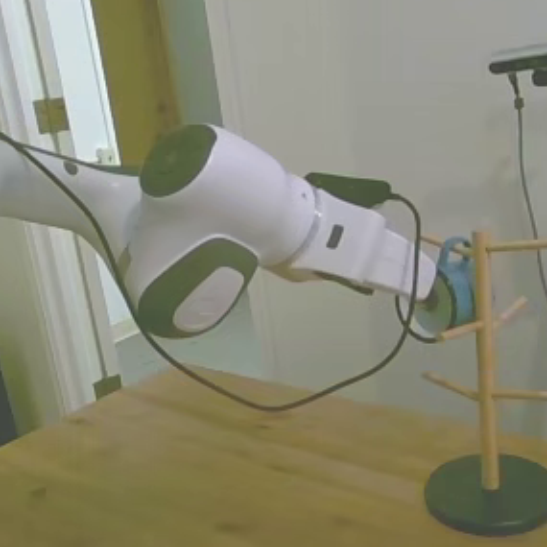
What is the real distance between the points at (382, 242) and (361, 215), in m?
0.031
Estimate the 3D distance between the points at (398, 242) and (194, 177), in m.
0.194
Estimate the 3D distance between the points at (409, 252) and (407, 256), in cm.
0.4
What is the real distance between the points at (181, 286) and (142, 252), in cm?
4.3
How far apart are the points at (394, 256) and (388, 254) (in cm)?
0.6
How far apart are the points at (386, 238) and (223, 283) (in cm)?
15.0
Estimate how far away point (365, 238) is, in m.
0.634
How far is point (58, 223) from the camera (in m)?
0.646
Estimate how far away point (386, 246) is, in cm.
65.0
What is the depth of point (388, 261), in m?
0.649
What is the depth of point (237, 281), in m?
0.613
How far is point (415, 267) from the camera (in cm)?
66.6
